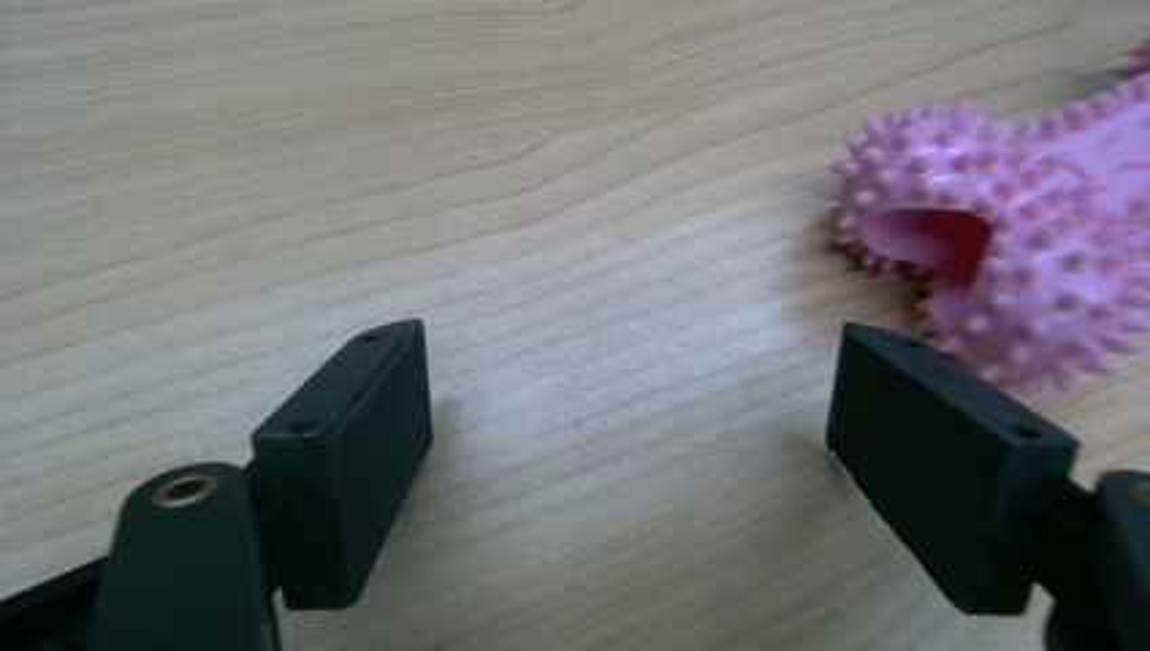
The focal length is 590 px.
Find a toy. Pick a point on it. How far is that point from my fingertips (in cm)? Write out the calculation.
Where the fingertips would meet: pixel (625, 365), depth ≈ 11.4 cm
Toy: pixel (996, 207), depth ≈ 9.9 cm
Forward = object depth − fingertip depth = 9.9 − 11.4 = -1.5 cm
Right of the fingertips ≈ 6.2 cm
Down from the fingertips ≈ -2.8 cm
Straight-line distance = √(forward² + right² + down²) = √((-1.5)² + 6.2² + (-2.8)²) = 7.0 cm
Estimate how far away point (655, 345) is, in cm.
11.6
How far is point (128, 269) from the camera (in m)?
0.12
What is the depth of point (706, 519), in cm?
10.1
